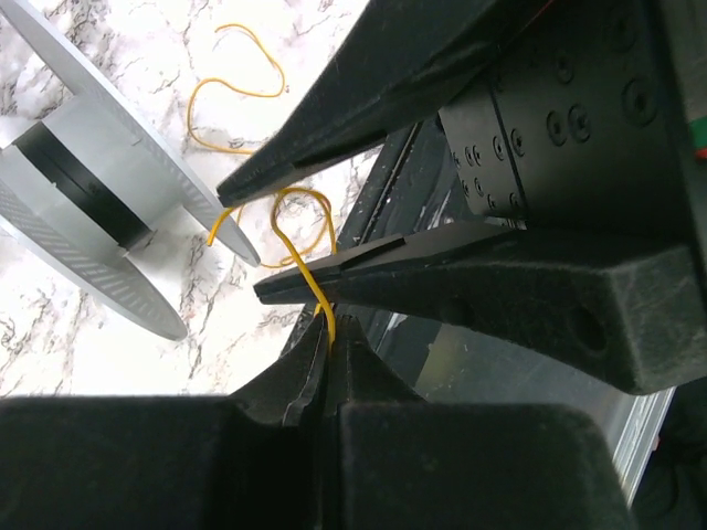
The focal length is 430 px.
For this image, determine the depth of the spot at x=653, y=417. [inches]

Approximately 25.2 inches.

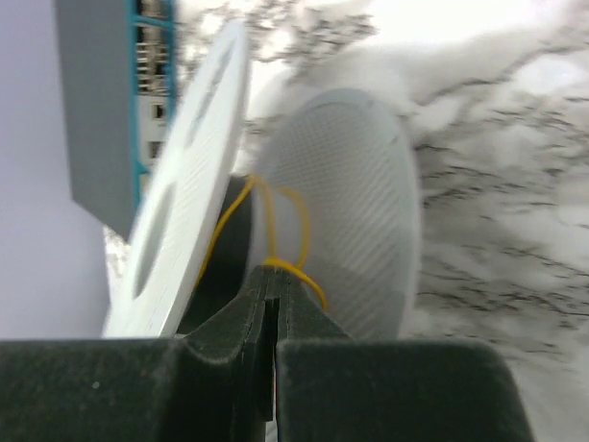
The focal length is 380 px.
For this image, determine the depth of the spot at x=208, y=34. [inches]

Approximately 12.1 inches.

